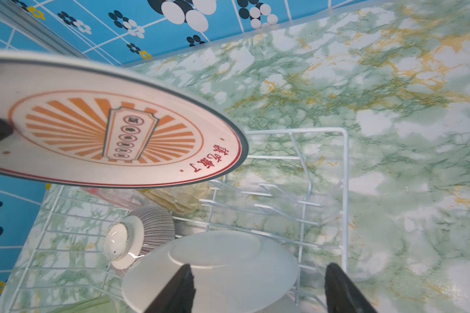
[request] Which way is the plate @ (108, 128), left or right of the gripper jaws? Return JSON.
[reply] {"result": "left"}
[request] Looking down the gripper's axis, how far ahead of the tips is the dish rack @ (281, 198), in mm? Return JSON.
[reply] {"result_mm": 203}
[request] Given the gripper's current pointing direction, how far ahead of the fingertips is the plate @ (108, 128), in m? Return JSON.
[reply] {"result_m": 0.067}
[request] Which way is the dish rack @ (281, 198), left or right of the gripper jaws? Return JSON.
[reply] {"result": "right"}
